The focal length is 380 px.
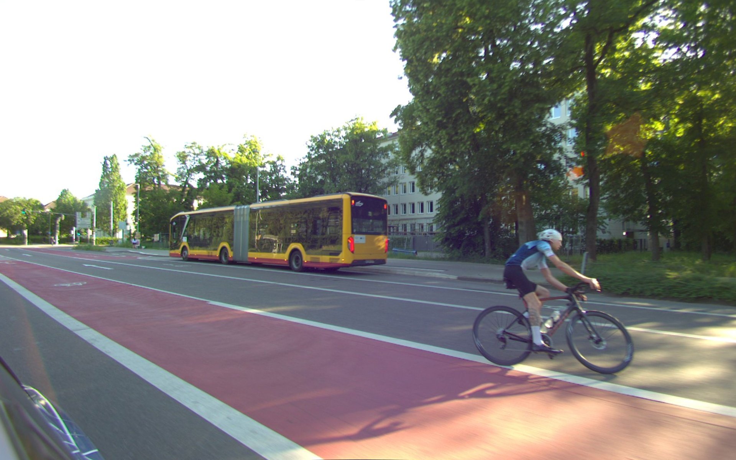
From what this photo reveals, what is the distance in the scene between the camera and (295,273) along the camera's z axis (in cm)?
1696

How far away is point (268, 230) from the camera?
2260 centimetres

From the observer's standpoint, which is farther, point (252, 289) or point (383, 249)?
point (383, 249)

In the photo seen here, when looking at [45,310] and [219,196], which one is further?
[219,196]

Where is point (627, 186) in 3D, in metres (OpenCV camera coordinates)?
(16.69, -2.58, 24.09)

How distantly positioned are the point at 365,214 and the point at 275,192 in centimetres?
5763

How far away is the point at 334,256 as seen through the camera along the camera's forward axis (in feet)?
50.4

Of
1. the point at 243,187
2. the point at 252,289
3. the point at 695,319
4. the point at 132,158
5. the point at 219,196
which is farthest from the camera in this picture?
the point at 132,158

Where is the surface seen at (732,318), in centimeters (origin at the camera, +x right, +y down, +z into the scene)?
(717, 169, 742)

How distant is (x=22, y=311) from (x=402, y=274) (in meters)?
12.4

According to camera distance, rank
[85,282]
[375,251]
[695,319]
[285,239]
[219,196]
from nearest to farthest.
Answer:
[695,319], [85,282], [375,251], [285,239], [219,196]

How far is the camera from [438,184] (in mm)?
26372

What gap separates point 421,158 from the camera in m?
24.4

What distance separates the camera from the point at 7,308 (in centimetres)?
801

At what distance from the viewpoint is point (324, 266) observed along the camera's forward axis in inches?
618

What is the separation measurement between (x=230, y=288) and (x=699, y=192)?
28.1 meters

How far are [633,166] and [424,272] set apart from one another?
1716cm

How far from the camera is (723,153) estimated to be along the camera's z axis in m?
21.9

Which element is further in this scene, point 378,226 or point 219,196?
point 219,196

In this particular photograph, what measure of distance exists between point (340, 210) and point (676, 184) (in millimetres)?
21067

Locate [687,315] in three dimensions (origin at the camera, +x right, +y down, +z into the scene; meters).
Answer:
(6.50, 1.68, 7.65)

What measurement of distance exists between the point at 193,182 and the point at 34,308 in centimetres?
6284

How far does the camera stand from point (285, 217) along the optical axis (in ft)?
58.2
